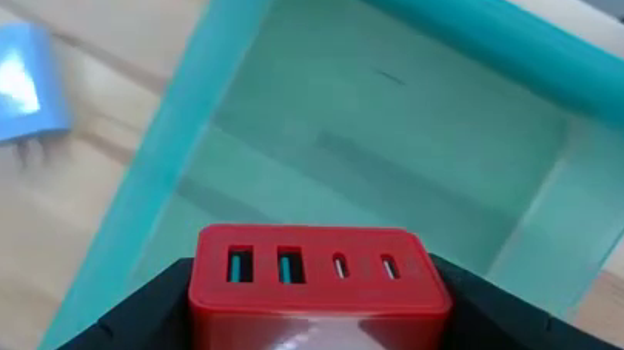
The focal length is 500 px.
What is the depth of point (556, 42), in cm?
22.0
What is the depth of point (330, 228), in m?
0.10
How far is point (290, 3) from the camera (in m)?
0.25
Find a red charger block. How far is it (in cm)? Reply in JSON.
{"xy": [316, 326], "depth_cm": 8.0}
